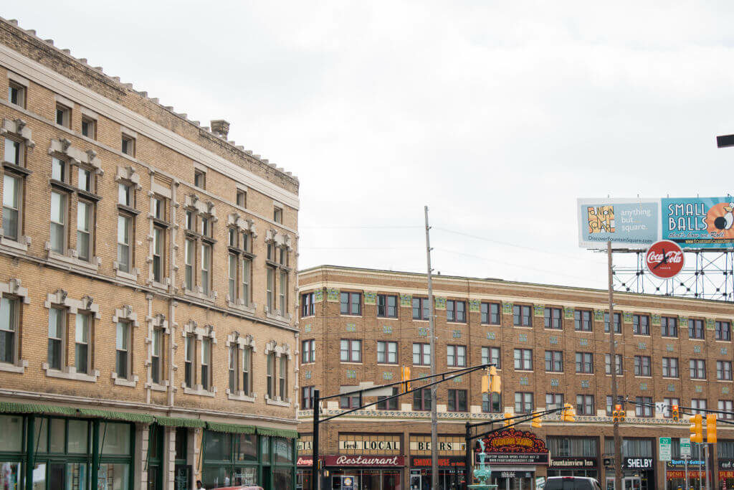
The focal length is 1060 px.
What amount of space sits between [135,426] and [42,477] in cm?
513

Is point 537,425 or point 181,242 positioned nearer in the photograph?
point 181,242

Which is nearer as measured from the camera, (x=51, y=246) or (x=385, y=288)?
(x=51, y=246)

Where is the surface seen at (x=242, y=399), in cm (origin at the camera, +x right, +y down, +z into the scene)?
(-509, 633, 4334)

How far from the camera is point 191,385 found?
40.1 m

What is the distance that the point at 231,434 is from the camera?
140 feet

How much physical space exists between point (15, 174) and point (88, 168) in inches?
142

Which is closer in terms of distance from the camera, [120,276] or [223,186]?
[120,276]

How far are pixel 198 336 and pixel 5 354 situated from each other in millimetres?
10689

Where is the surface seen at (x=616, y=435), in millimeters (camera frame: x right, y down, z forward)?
(13624, 10360, 57781)

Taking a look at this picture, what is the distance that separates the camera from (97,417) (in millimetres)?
33906

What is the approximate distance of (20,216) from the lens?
31.2 m

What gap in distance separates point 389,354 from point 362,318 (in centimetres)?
336

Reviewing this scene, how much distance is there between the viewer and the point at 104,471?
34.8 meters

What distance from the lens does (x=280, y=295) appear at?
47156mm

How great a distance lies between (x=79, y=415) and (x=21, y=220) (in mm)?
6443

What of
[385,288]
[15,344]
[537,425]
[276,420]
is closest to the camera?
[15,344]

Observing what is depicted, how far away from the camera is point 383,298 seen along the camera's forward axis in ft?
254

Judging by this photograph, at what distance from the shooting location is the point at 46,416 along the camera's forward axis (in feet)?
104

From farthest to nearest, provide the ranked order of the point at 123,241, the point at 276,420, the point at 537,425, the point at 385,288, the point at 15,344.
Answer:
1. the point at 385,288
2. the point at 537,425
3. the point at 276,420
4. the point at 123,241
5. the point at 15,344

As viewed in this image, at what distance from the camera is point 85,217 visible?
113ft

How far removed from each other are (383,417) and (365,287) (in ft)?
31.1

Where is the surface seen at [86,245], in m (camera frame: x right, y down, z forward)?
(-9.11, 0.02, 34.38)
